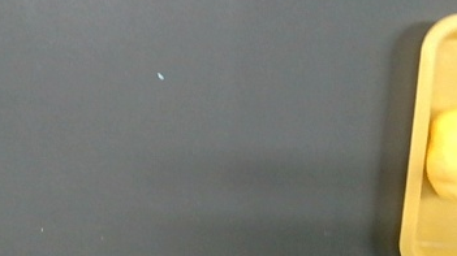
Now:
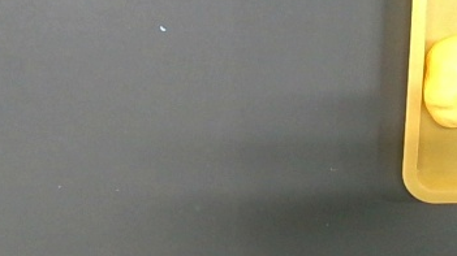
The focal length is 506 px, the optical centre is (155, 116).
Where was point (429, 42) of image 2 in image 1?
[434, 110]
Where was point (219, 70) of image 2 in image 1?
[216, 123]
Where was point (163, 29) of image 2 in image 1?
[161, 76]
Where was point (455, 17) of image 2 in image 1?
out of view
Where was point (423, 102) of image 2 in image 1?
[425, 172]
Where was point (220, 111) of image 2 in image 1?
[214, 164]
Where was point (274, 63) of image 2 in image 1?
[273, 119]
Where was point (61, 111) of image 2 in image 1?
[50, 152]
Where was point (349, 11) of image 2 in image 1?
[354, 72]
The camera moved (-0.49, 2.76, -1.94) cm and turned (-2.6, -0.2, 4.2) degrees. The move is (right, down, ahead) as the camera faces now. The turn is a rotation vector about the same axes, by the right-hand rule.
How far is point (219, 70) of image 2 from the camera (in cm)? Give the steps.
In image 1: (216, 123)
Lens distortion: small
With the camera's turn undone = (216, 123) rotated by (2.6, 0.2, -4.2) degrees = (217, 95)
Disparity in y = 95 − 70 = 25 px
Pixels from centre = 95 − 116 = -21 px
Depth = (focal length × move down − pixels from centre × move ahead) ÷ disparity = (506 × 2.76 − (-21) × (-1.94)) ÷ 25 = (1396.56 − 40.74) ÷ 25 = 1355.82 ÷ 25 = 54.2 cm
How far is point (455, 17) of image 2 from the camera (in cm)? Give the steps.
In image 1: out of view, so can't triangulate
Depth ≈ 51.4 cm
